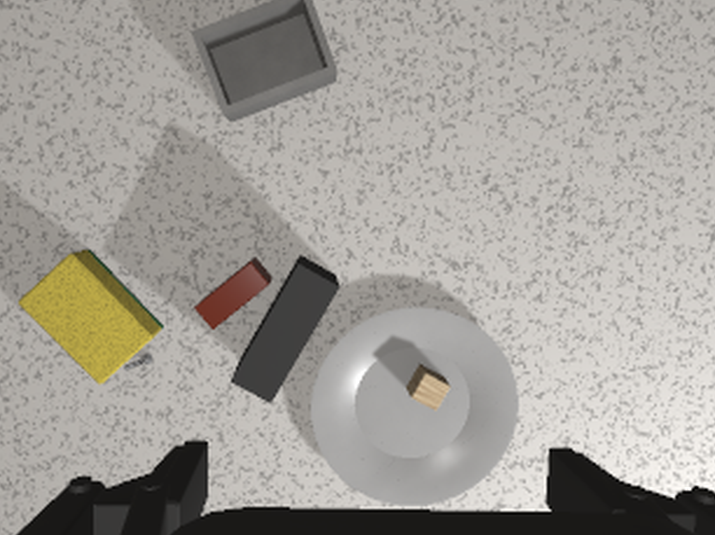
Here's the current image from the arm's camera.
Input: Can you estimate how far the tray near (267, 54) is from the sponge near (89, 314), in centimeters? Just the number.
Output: 26.7
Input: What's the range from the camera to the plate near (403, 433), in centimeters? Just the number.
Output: 50.1
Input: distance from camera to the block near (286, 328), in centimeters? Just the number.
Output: 41.8
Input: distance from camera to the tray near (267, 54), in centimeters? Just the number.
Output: 44.0
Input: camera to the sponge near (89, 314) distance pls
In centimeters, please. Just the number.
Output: 42.4
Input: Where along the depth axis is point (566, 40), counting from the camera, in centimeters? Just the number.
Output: 46.6
